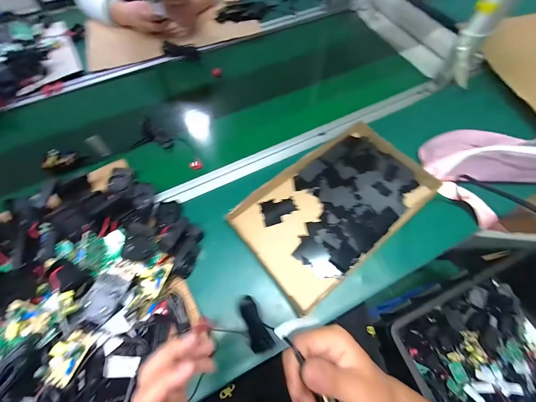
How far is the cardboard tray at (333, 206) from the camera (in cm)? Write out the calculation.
Edge pixels: (263, 266), (399, 149)
True span ~ 32.9 cm
Span in the image = sqrt((399 - 263)**2 + (266 - 149)**2) = 179 px
Focal length ~ 240 px
Depth = focal length * true span / span in the image = 240 * 32.9 / 179 = 44.1 cm
